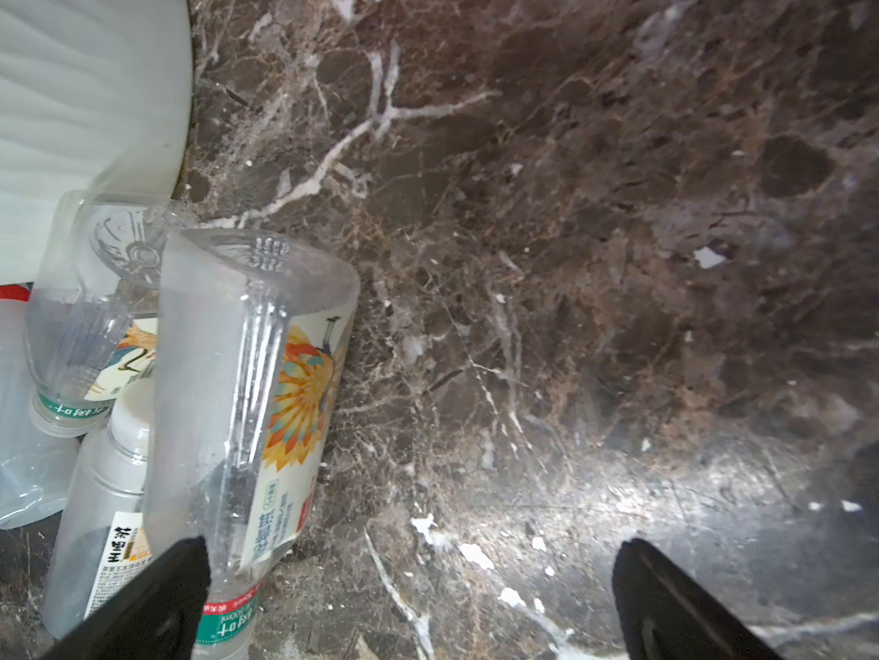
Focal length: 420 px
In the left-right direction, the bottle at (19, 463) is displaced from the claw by 0.23 metres left.
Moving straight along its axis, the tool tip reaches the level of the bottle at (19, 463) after 0.12 metres.
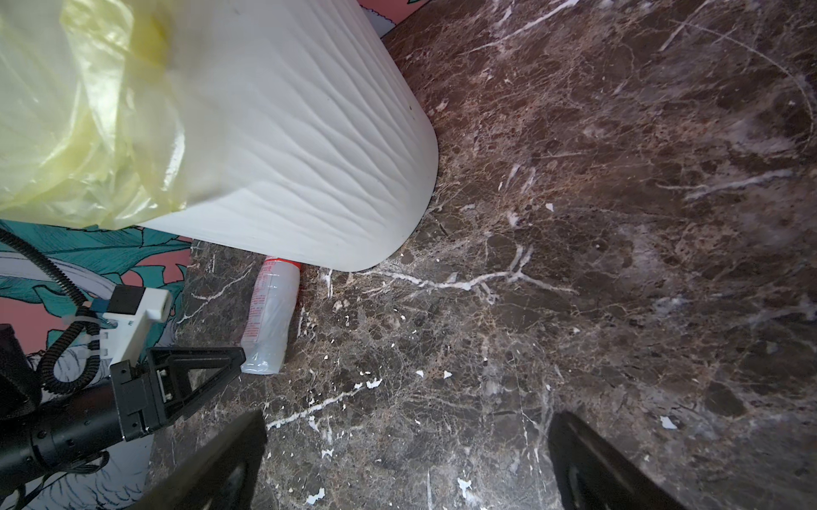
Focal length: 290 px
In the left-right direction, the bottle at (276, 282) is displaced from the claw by 0.16 metres left.
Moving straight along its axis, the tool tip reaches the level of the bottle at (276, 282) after 0.25 metres.
